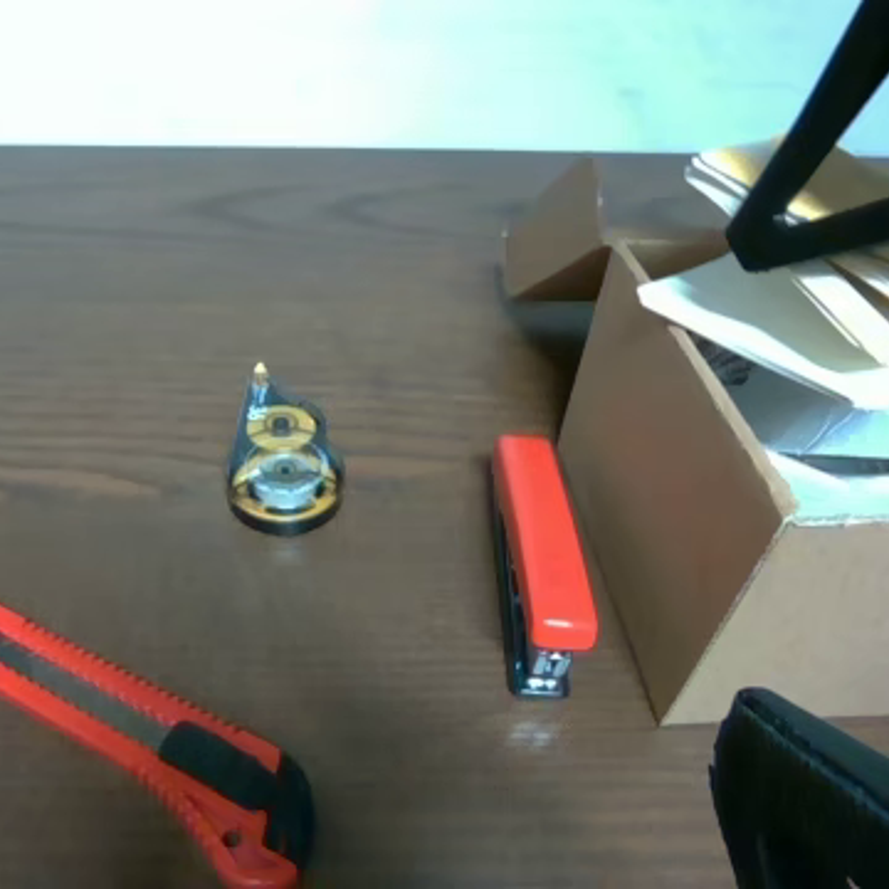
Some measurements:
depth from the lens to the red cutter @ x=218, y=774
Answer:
8.8 in.
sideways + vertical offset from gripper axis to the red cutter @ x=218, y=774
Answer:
1.4 in to the left and 4.3 in down.
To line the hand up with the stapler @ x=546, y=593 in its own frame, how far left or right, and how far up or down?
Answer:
2.4 in to the right and 2.9 in down.
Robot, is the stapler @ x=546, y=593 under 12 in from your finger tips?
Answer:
Yes.
